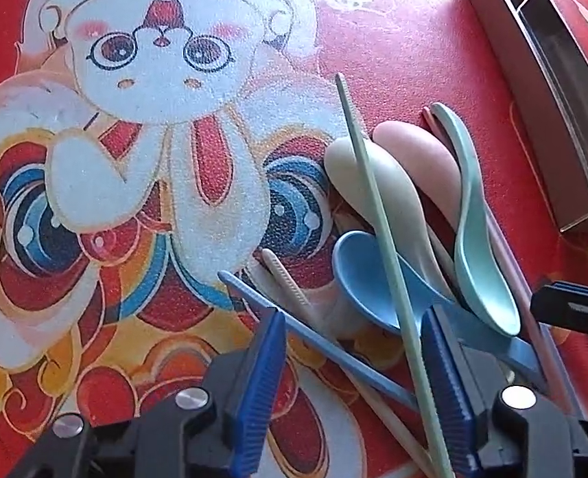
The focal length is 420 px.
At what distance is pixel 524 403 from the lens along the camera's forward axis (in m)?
0.070

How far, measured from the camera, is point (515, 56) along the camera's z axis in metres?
0.277

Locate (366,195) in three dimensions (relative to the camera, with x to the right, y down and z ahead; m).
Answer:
(0.033, -0.020, 0.193)

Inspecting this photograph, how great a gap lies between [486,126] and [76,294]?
0.872 ft

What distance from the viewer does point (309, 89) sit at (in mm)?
229

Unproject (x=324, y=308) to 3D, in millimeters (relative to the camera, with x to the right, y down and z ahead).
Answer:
(13, 30, 184)

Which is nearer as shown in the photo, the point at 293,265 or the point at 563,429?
the point at 563,429

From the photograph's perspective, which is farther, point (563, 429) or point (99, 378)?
point (99, 378)

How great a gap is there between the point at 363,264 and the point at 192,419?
0.118 metres

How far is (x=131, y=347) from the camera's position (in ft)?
0.510

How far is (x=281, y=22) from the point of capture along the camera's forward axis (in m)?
0.245

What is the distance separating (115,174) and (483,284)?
0.581ft

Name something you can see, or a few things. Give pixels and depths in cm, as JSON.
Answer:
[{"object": "pale green chopstick", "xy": [390, 242], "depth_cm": 17.8}]

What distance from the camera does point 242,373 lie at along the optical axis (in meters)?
0.093

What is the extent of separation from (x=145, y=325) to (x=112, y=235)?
0.133 feet

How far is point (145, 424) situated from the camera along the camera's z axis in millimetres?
71

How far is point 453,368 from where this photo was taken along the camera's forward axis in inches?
3.45
